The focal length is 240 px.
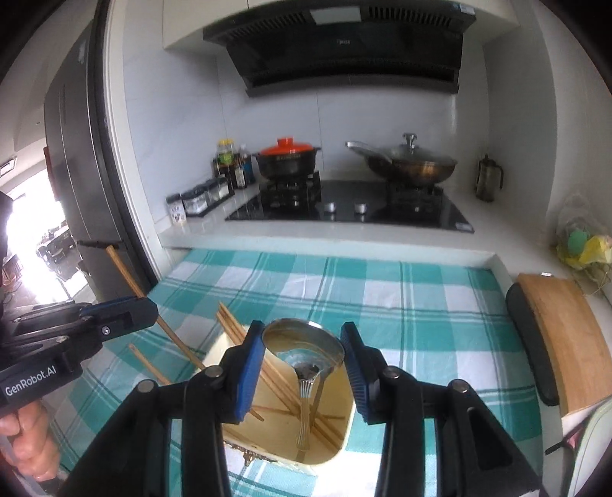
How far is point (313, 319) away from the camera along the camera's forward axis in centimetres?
42.7

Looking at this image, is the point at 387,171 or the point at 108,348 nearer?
the point at 108,348

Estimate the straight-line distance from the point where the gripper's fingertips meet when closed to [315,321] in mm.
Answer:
302

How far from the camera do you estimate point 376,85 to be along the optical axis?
2.406 ft

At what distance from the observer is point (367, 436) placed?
0.782 ft

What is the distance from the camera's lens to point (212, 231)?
674 mm

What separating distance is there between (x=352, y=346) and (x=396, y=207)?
2.209ft

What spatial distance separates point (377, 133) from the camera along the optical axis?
85.9 centimetres

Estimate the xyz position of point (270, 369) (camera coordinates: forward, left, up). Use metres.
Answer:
(0.248, 0.036, -0.119)

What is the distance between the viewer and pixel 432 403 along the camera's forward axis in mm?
62

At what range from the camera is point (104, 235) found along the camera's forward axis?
30.43 inches

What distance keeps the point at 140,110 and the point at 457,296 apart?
105.8 centimetres

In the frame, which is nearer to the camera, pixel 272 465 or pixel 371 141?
pixel 272 465

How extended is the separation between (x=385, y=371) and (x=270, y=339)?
0.062 m

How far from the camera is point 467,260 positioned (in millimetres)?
470

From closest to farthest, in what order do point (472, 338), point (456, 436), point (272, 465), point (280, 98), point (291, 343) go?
point (456, 436) < point (291, 343) < point (272, 465) < point (472, 338) < point (280, 98)

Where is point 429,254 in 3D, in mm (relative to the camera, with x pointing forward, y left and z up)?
(497, -299, 24)

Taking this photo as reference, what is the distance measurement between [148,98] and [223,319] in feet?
2.737

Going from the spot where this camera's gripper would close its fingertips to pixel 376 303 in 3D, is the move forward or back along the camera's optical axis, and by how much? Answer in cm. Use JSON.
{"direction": "forward", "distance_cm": 31.1}

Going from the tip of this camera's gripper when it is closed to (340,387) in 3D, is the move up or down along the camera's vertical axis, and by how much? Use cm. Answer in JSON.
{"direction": "down", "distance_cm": 9.4}

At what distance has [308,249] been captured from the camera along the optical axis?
1.916ft

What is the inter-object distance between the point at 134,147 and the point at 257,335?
0.807 metres

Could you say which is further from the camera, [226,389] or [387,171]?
[387,171]

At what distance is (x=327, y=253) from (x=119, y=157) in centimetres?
70.4

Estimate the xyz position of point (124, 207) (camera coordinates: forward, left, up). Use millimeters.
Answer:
(608, 597, 194)

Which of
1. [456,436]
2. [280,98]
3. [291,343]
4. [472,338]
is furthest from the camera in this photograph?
[280,98]

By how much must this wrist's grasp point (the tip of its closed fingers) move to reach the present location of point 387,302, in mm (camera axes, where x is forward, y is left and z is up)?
(307, -166, -39)
